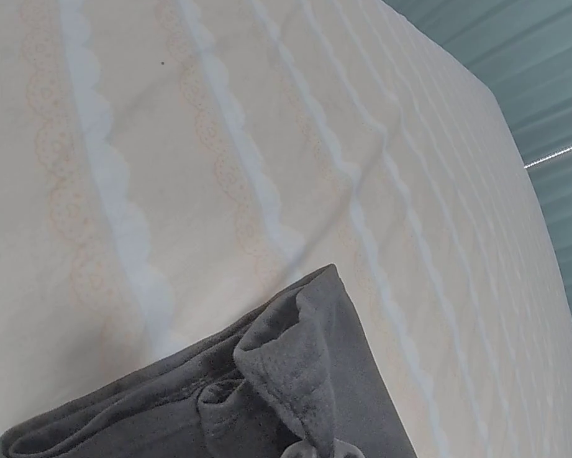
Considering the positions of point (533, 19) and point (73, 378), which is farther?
point (533, 19)

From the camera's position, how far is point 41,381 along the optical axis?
0.089 metres

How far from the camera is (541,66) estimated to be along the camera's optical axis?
1140 millimetres

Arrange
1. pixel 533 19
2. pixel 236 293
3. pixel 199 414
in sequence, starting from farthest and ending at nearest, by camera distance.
pixel 533 19
pixel 236 293
pixel 199 414

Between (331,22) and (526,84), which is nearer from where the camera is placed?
(331,22)

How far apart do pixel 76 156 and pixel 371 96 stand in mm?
278

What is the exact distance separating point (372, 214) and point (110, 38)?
202 mm

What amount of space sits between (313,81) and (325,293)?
176 mm

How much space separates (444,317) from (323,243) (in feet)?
0.502

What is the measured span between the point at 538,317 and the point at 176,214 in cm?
67.6

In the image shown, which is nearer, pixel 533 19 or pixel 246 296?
pixel 246 296

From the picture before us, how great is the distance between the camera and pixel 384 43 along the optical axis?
0.416 m

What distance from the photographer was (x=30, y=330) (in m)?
0.093

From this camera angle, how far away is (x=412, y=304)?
0.771 feet

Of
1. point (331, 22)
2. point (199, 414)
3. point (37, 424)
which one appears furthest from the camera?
point (331, 22)

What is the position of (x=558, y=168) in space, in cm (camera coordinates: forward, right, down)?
(115.9, 120.7, -32.1)

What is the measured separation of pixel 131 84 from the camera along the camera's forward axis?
0.151 meters

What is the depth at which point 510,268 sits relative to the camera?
0.450 meters

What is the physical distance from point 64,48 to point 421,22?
1903mm

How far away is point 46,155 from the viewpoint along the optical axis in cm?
11.6

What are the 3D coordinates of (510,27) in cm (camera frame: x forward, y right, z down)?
(120.1, 101.3, -100.0)

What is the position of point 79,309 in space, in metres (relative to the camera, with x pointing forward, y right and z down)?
(0.106, -0.076, 0.027)

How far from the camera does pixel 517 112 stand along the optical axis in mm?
1262
